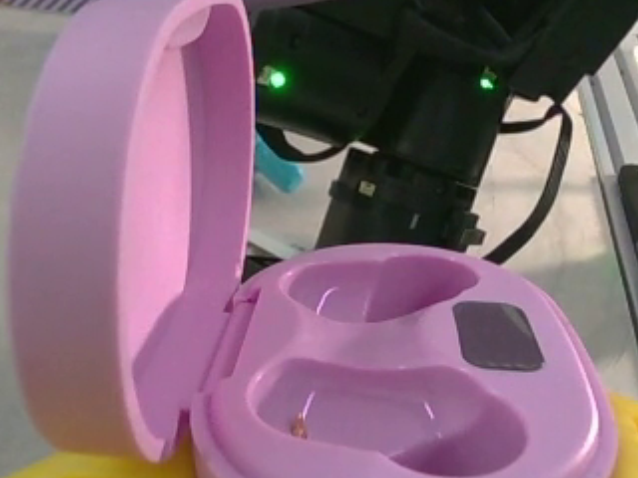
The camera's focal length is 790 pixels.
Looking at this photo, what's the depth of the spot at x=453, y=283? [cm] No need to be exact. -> About 10cm.
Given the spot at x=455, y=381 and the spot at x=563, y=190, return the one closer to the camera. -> The spot at x=455, y=381 is nearer the lens.
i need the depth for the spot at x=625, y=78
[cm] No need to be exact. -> Roughly 64cm from the viewpoint.
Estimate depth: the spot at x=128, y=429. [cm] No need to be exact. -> I'd estimate 7cm.
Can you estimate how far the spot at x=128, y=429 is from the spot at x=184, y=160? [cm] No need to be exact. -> Roughly 4cm.
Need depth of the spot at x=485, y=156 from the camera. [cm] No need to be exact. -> That's 31cm.
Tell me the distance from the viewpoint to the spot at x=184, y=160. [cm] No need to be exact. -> It's roughly 10cm from the lens.
